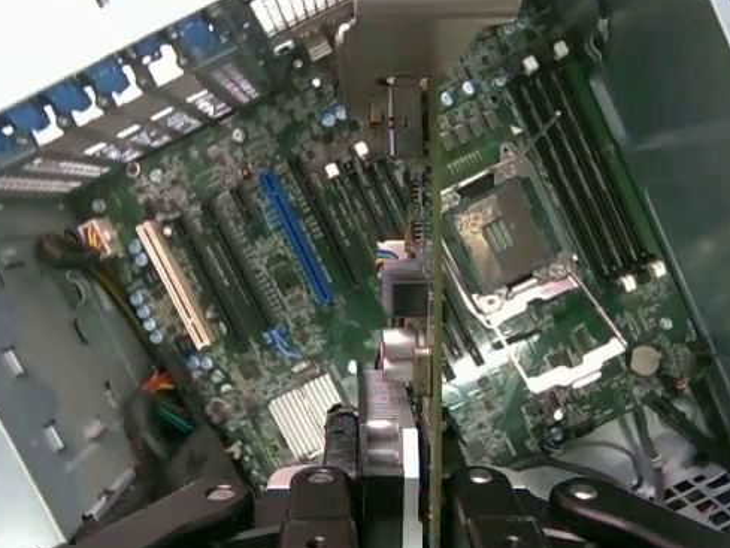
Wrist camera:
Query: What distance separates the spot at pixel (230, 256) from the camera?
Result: 36.9 cm
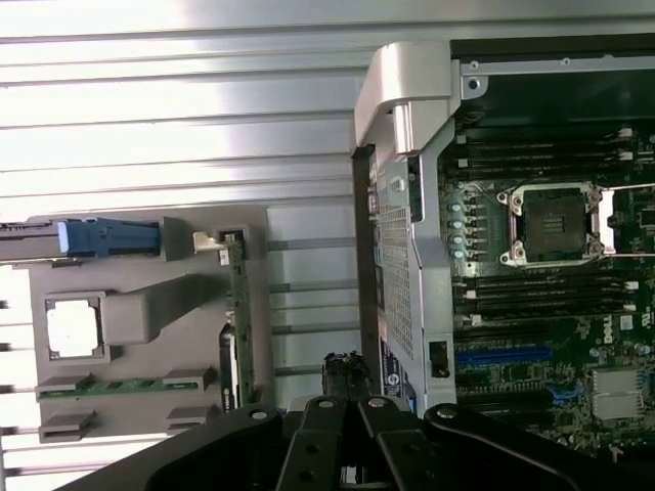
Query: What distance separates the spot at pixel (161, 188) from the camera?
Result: 37.4 cm
